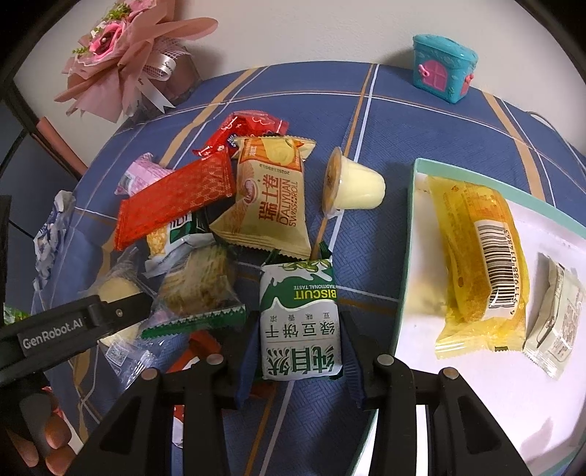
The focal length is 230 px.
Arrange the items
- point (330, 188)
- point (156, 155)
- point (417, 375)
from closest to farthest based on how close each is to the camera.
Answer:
point (417, 375), point (330, 188), point (156, 155)

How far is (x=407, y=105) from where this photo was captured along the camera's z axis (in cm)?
19.1

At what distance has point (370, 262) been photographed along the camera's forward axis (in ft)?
0.453

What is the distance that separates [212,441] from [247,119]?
0.199 meters

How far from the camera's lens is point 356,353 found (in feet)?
0.267

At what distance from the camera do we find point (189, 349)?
117mm

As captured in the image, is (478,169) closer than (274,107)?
Yes

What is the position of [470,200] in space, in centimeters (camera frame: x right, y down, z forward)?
(9.3, -3.1, 9.2)

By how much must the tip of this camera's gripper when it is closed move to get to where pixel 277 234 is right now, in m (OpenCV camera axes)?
(-0.013, -0.051, 0.007)

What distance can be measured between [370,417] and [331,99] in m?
0.297

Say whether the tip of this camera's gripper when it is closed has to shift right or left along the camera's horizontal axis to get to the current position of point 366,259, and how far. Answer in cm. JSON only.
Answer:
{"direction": "right", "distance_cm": 4.3}

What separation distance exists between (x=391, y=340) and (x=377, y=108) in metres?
0.226

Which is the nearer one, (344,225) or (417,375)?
(417,375)

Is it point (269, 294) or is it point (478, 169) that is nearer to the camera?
point (269, 294)

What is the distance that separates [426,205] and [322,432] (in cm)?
16.4

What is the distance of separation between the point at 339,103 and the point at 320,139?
0.237ft

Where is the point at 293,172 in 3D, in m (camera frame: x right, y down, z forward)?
(-0.002, -0.059, 0.147)

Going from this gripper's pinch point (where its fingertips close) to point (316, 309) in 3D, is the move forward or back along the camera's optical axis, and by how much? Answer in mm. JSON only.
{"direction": "back", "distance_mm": 22}

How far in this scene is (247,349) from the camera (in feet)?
0.281

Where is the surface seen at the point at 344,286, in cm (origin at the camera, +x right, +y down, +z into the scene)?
(2.9, 1.8, 13.6)

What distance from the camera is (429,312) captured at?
0.379 feet

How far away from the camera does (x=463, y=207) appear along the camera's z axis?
0.309ft

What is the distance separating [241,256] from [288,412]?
109 millimetres

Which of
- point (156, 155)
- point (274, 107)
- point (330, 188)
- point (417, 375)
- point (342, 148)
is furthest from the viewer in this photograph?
point (156, 155)

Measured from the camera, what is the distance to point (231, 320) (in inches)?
4.27

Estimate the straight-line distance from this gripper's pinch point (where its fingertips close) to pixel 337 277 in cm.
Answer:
3.6

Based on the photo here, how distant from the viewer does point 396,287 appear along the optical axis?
12.8 centimetres
